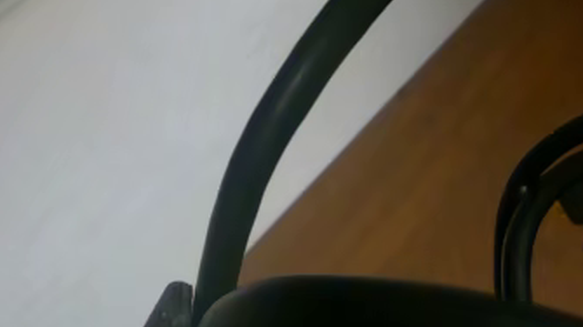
Q1. Distance from camera to the spot at pixel <117, 87>: does it exceed 40 centimetres? Reply YES or NO.
A1. YES

Q2. how much behind the spot at pixel <30, 232> is the spot at pixel <223, 166>
No need to be exact.
A2. Depth difference is 11 centimetres.

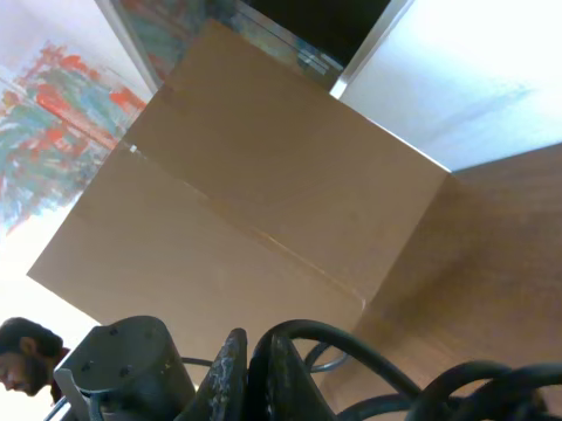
Q3. Distance from camera to the spot at pixel <515, 233>: does it exceed 100 centimetres? Reply YES or NO.
A3. NO

Q4. how much behind the spot at pixel <543, 89> is the spot at pixel <45, 101>
No need to be exact.
A4. Depth difference is 171 centimetres.

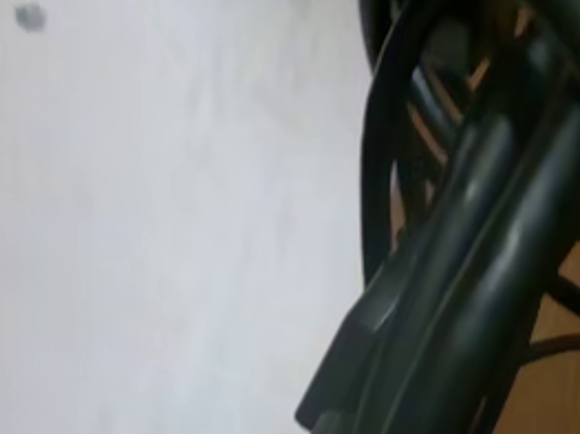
Q5. Distance from camera to the spot at pixel <550, 353>: does it exceed 100 centimetres? Reply YES or NO.
A5. NO

